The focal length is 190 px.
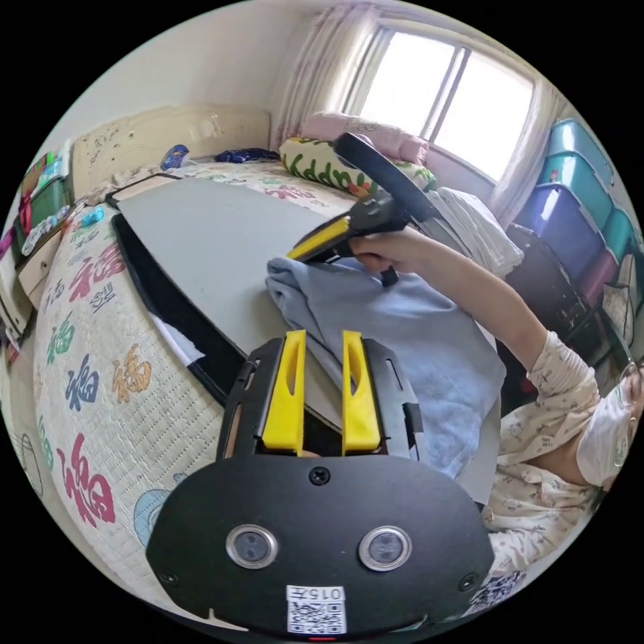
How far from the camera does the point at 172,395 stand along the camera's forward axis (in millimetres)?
185

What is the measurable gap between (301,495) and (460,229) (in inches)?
36.52

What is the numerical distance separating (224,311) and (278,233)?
29.7 cm

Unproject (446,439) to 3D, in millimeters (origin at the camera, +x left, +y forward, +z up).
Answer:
(-162, 191, -148)

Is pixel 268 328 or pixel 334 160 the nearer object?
pixel 268 328

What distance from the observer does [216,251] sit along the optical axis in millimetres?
361

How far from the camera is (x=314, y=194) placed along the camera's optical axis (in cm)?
85.7

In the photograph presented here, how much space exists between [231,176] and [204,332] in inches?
50.19

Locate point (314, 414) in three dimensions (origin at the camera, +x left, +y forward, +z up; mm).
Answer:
(12, 216, -105)

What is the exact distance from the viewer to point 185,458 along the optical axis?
0.491ft

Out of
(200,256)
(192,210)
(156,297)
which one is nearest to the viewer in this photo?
(156,297)

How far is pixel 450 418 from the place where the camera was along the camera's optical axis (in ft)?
0.682

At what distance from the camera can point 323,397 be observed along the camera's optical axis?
232 mm

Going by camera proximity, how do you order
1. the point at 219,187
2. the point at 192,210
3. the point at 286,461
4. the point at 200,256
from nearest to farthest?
the point at 286,461, the point at 200,256, the point at 192,210, the point at 219,187

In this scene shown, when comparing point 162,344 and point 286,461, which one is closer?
point 286,461

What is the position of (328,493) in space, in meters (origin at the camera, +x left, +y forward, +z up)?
(-0.001, 0.042, -0.048)

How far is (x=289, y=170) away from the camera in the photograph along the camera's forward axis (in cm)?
121.0

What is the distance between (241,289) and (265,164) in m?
1.968

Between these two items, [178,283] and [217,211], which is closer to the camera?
[178,283]

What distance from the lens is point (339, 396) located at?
0.238 m

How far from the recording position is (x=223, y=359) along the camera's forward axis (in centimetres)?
22.9

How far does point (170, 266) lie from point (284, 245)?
0.877ft
